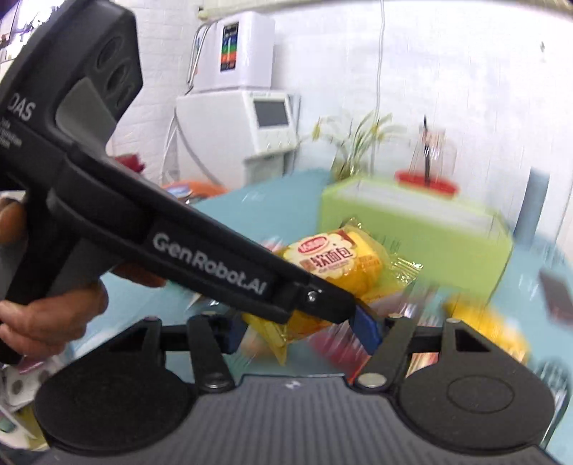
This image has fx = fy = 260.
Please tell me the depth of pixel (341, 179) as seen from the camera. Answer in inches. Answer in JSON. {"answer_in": 29.1}
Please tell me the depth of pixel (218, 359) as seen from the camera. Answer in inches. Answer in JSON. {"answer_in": 2.5}
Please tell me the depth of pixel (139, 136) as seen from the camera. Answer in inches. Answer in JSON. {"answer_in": 35.9}
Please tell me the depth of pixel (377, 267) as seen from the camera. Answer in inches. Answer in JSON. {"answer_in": 5.4}
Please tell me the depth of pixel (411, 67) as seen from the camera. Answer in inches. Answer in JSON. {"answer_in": 24.5}
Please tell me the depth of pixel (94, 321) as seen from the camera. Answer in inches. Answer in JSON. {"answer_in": 9.1}
